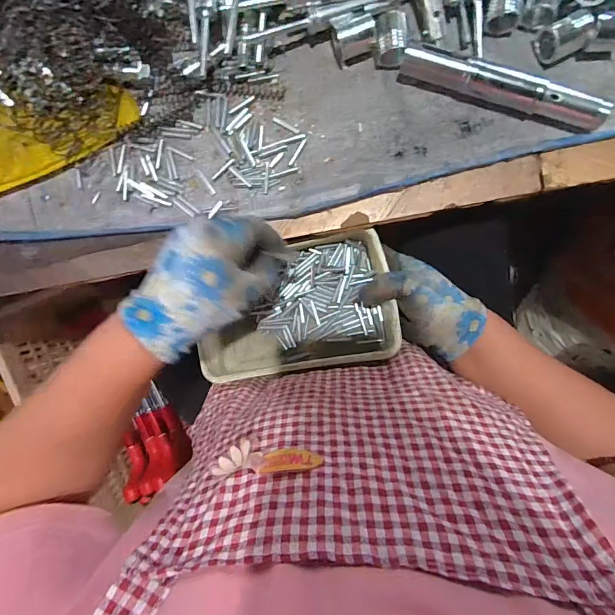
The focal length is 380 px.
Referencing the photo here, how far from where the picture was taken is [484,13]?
1.106ft

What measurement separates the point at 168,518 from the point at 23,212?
0.329 metres

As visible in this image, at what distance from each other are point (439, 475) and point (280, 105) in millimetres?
339

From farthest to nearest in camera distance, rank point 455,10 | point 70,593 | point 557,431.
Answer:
point 557,431 > point 455,10 > point 70,593

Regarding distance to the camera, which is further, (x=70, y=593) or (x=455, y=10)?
(x=455, y=10)

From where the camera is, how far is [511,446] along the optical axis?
0.862ft

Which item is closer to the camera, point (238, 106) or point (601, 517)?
point (601, 517)

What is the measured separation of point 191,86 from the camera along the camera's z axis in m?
0.362

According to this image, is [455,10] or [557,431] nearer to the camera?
[455,10]

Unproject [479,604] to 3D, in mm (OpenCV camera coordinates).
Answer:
(77, 133, 175)

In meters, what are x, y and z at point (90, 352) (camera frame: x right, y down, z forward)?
(-0.160, 0.032, 0.281)

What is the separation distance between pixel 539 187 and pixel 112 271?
41.6cm

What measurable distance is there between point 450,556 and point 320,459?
0.285 feet

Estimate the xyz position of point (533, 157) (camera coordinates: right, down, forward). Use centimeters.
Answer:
(21.0, -14.0, 35.9)

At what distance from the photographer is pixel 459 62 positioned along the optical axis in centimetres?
32.8

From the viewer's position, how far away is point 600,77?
34.6 centimetres

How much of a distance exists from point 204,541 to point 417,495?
12.4 cm

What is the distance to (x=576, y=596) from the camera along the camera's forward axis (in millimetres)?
178

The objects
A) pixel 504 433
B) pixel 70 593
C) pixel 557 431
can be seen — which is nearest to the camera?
pixel 70 593

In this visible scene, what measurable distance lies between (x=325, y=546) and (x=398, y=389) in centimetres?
15.4

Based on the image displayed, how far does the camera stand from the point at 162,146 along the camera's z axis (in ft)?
1.206

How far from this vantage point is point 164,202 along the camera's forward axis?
0.369 m

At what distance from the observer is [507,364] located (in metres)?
0.373
